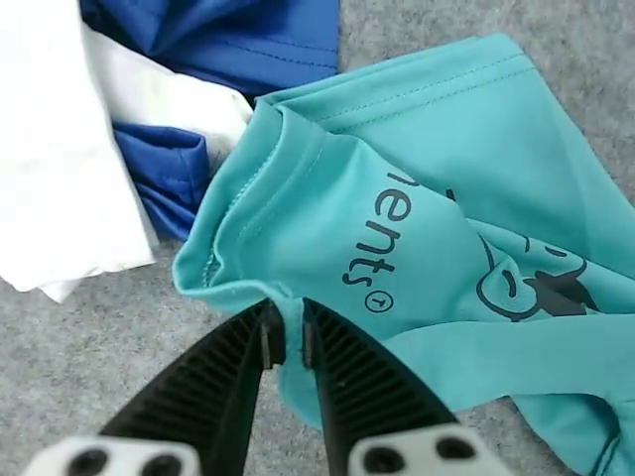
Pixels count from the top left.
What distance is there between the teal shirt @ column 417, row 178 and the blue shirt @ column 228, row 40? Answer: 85 millimetres.
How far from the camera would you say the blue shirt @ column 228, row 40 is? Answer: 160 millimetres.
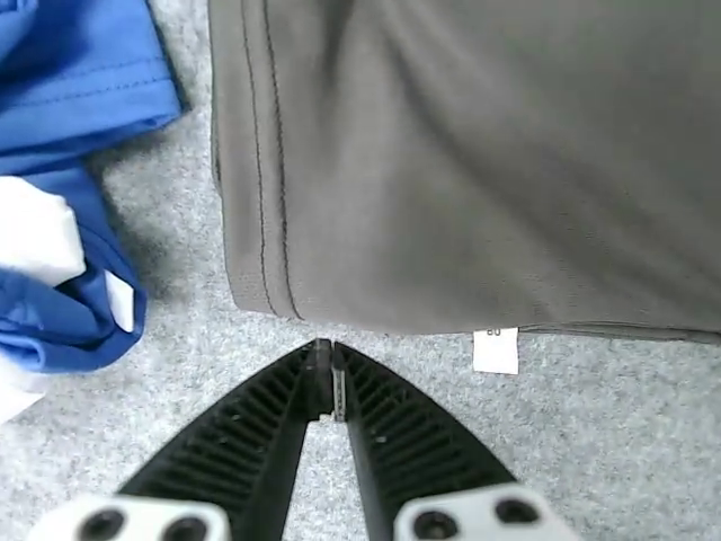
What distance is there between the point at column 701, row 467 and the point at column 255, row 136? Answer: 206 millimetres.
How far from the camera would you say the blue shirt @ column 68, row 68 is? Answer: 144 millimetres.
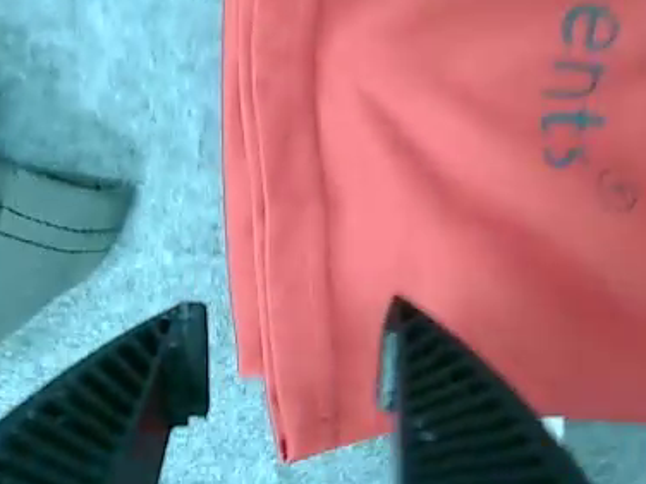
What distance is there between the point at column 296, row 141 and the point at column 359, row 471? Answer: 110 millimetres.
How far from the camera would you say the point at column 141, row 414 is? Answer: 104 millimetres.
